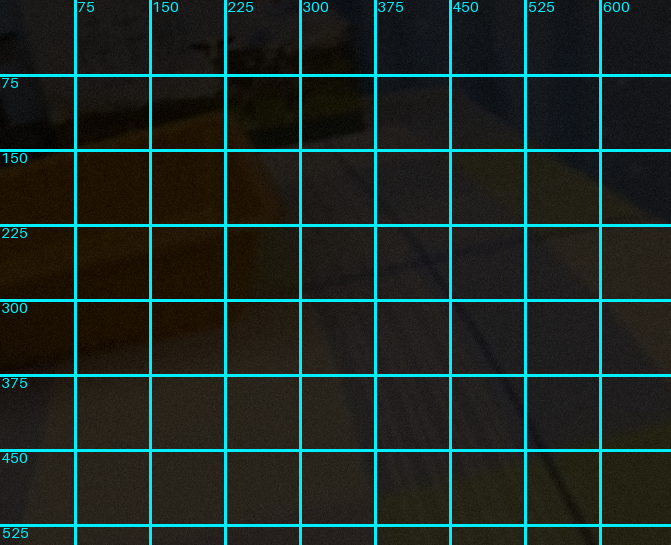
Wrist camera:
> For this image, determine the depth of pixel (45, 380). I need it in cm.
I'd estimate 37.1 cm.
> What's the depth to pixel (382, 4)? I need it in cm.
About 80.2 cm.
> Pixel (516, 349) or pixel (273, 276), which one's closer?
That's pixel (516, 349).
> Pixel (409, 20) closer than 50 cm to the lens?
No
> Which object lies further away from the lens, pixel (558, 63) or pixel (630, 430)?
Pixel (558, 63), by depth.
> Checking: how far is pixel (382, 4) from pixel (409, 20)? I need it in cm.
Looks like 3.7 cm.
